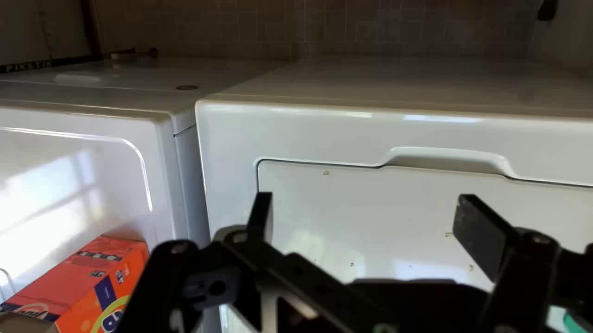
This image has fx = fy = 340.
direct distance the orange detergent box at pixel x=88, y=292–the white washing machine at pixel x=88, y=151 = 217 mm
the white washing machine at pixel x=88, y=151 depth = 548 mm
